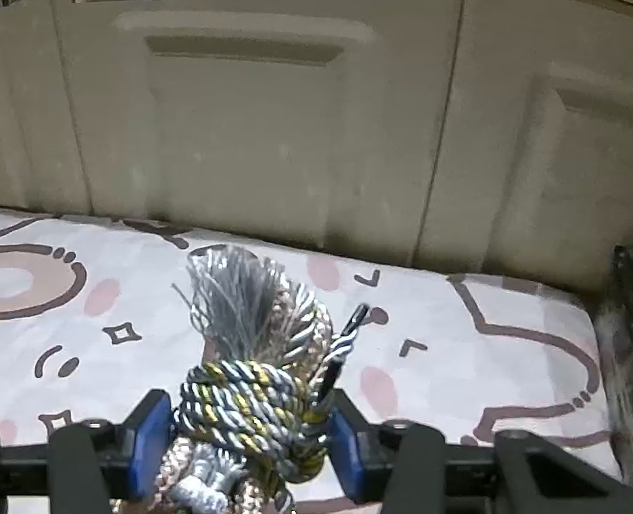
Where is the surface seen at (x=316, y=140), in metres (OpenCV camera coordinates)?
(0.002, -0.101, 0.461)

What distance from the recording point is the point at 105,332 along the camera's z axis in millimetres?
402

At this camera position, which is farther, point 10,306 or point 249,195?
point 249,195

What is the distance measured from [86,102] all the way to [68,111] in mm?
25

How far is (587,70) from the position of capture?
35.7 centimetres

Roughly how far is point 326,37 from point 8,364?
0.356 m

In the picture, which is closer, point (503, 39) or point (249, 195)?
point (503, 39)

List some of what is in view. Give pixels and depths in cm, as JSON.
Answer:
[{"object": "mat", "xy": [455, 346], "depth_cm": 44.7}]

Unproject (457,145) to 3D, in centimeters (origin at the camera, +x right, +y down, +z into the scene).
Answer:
(11.9, -9.2, 43.3)

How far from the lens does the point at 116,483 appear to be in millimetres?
85

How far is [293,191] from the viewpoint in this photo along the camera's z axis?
0.498m

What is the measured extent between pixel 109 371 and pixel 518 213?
36.3 cm

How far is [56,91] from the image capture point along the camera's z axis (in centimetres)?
44.8

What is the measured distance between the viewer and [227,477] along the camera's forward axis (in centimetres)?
11.4

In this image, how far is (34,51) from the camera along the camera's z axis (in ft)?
1.382

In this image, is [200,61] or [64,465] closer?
[64,465]

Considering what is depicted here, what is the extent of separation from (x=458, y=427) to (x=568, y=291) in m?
0.207

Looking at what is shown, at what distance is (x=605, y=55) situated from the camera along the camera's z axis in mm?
344
